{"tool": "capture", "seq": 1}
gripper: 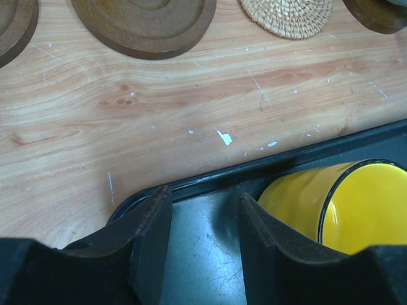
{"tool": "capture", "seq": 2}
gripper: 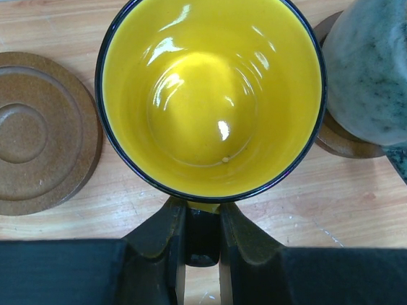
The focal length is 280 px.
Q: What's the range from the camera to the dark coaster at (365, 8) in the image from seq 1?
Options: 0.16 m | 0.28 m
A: 0.28 m
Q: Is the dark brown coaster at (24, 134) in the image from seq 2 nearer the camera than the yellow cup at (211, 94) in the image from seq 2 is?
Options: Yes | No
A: No
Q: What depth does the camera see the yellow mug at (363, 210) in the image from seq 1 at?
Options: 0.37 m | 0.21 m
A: 0.21 m
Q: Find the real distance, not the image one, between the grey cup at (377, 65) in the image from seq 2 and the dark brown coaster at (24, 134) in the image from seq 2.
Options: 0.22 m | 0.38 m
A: 0.22 m
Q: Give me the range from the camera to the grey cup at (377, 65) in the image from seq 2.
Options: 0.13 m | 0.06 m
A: 0.13 m
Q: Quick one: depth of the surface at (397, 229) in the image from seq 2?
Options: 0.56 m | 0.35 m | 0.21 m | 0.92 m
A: 0.21 m
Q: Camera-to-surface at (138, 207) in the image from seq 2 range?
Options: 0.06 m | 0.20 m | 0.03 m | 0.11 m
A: 0.20 m
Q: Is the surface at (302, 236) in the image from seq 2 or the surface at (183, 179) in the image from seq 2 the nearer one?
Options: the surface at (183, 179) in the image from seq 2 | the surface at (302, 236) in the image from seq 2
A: the surface at (183, 179) in the image from seq 2
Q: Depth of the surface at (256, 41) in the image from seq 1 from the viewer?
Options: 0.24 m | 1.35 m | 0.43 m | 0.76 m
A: 0.24 m
